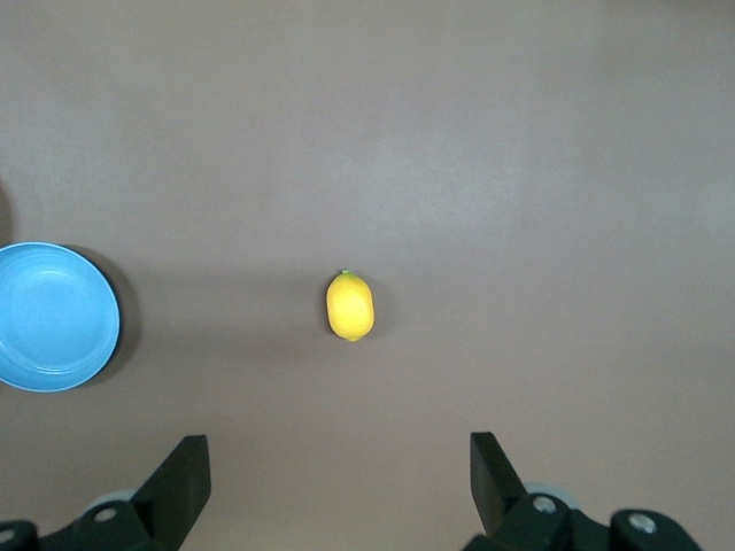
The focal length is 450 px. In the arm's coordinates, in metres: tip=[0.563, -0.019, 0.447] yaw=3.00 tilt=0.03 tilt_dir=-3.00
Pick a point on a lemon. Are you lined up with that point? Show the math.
Lemon: at (350, 312)
Going straight down, the gripper lands at: (349, 292)
Error right in the image ≈ 0.002 m
Error up in the image ≈ -0.025 m
Image right, in the arm's axes = (cos(yaw), sin(yaw)) = (cos(3.00), sin(3.00)) = (-0.990, 0.141)
Image up, in the arm's axes = (-sin(yaw), cos(yaw)) = (-0.141, -0.990)
Move = error right * image right + error up * image up = 0.002 * (-0.990, 0.141) + (-0.025) * (-0.141, -0.990) = (0.002, 0.025) m
Target = tip + move = (0.563, -0.019) + (0.002, 0.025) = (0.565, 0.006) m
Length of the move = sqrt(0.002^2 + 0.025^2) = 0.025 m
Lined up (within 0.02 m)? 0.025 >= 0.02, so no
